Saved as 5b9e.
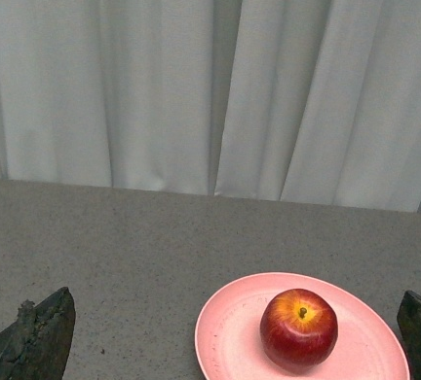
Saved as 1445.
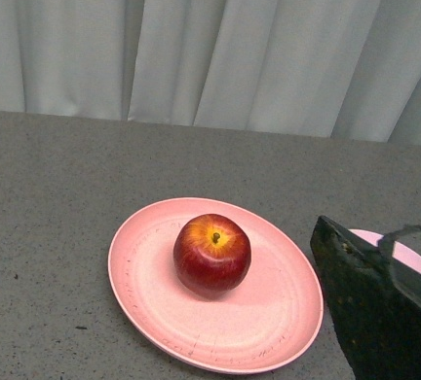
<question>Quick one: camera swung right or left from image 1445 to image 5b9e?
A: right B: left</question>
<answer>B</answer>
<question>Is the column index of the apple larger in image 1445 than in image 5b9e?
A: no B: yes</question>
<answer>A</answer>
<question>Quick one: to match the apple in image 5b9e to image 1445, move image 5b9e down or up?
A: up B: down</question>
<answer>A</answer>
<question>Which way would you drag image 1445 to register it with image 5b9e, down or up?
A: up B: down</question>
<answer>B</answer>
